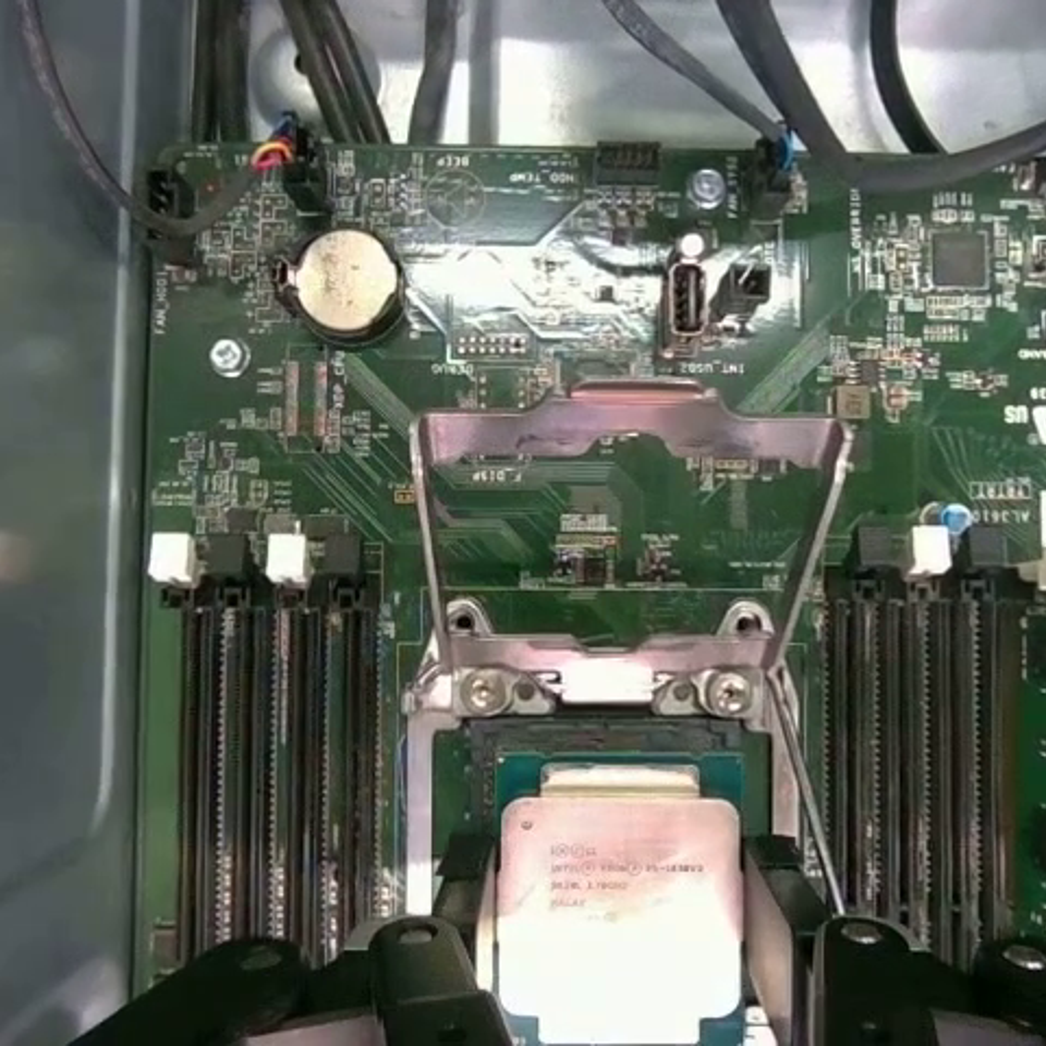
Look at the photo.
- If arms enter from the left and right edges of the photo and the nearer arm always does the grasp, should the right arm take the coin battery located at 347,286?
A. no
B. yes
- A
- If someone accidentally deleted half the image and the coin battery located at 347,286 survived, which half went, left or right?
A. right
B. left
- A
